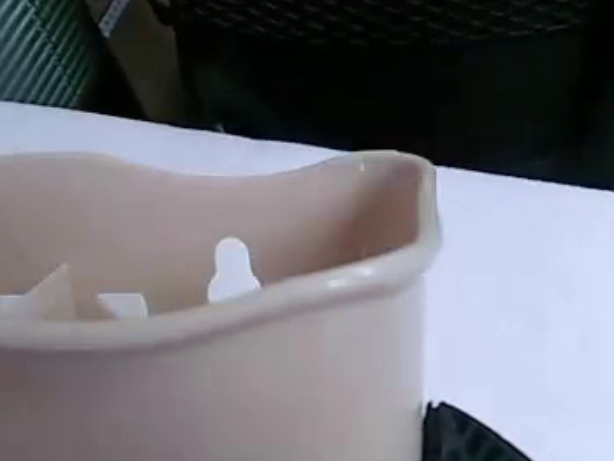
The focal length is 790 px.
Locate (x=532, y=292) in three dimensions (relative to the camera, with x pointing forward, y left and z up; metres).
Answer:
(0.357, -0.104, -0.028)

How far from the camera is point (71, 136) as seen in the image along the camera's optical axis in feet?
1.44

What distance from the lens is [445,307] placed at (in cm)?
35.8

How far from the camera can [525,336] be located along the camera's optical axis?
1.130ft

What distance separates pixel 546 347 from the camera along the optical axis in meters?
0.34

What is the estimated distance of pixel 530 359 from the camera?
33.8 cm

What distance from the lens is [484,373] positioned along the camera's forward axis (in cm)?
33.7

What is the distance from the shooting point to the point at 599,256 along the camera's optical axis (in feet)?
1.19

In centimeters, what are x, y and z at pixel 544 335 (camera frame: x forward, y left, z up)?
(34.4, -10.6, -4.7)

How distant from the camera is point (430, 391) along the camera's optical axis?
1.103 feet

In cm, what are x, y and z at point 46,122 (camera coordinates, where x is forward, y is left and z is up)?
(44.8, 13.4, 5.5)

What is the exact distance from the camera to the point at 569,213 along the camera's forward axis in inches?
14.91
